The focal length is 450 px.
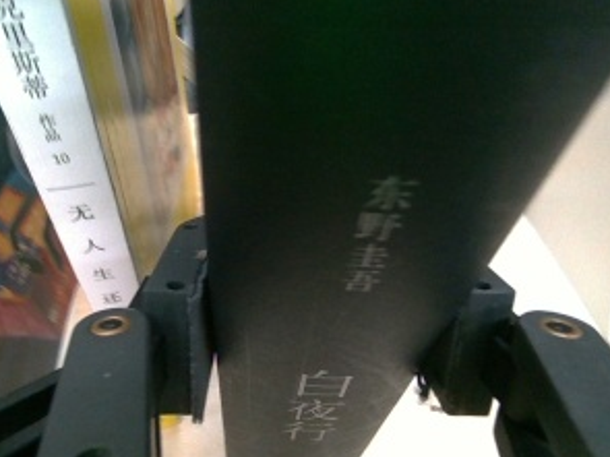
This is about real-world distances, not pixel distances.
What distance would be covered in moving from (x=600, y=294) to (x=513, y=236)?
54mm

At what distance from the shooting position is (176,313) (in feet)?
0.236

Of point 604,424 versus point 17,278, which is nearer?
point 604,424

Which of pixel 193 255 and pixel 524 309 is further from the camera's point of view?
pixel 524 309

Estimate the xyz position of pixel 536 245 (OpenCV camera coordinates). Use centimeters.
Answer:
(13.9, 1.0, 28.2)

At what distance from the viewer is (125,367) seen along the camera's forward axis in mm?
59

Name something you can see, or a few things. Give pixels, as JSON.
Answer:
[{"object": "black book", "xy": [350, 189]}]

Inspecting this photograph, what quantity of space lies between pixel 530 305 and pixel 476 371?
0.195m

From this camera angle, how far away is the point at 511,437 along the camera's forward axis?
73 mm

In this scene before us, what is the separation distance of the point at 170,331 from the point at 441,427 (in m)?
0.169

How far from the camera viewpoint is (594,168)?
0.352 metres

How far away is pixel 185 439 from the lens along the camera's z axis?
184mm

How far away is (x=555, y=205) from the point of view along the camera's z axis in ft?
1.036

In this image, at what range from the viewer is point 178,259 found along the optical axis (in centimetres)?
8.2

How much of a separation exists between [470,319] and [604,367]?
0.019 m

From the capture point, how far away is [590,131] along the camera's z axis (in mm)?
387

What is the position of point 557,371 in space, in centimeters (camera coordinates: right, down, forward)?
(3.4, 1.9, 6.3)

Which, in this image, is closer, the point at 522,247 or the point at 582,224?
the point at 522,247
